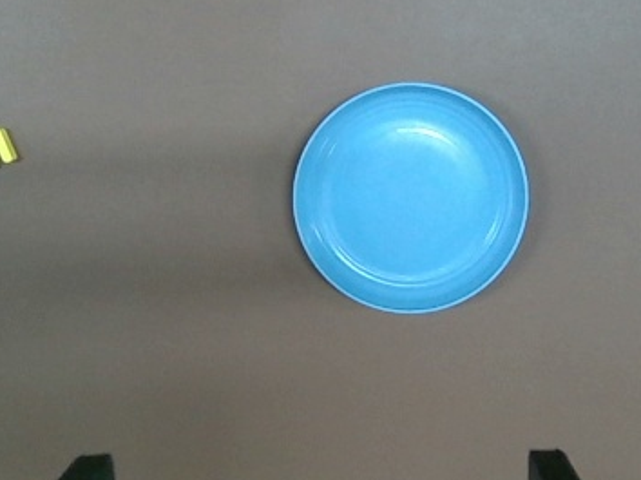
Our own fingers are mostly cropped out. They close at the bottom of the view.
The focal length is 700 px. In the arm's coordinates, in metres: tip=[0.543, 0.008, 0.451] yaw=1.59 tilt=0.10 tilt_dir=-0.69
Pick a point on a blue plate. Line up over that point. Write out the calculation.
Blue plate: pixel (411, 192)
Where the gripper would land: (385, 175)
Offset right in the image ~ 0.023 m
Offset up in the image ~ -0.015 m
Image right, in the arm's axes = (cos(yaw), sin(yaw)) = (cos(1.59), sin(1.59)) = (-0.019, 1.000)
Image up, in the arm's axes = (-sin(yaw), cos(yaw)) = (-1.000, -0.019)
Move = offset right * image right + offset up * image up = 0.023 * (-0.019, 1.000) + (-0.015) * (-1.000, -0.019) = (0.015, 0.023) m
Target = tip + move = (0.543, 0.008) + (0.015, 0.023) = (0.558, 0.031) m
Distance to move = sqrt(0.015**2 + 0.023**2) = 0.027 m
Lined up before moving (within 0.02 m)? 0.027 >= 0.02, so no
